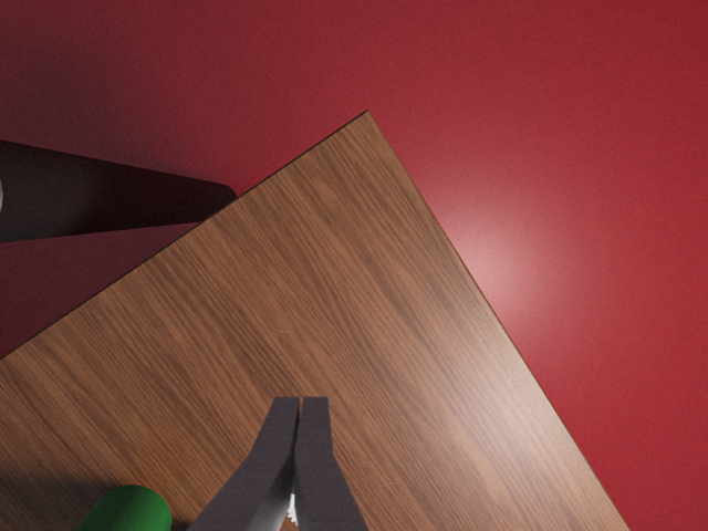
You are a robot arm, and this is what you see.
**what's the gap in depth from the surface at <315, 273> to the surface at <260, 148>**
701mm

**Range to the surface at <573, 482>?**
390mm

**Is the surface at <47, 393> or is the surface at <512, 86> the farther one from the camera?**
The surface at <512, 86>

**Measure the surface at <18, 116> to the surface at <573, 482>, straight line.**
1322mm

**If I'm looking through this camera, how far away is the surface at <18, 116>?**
1025mm

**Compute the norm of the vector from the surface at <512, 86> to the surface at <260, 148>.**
648mm

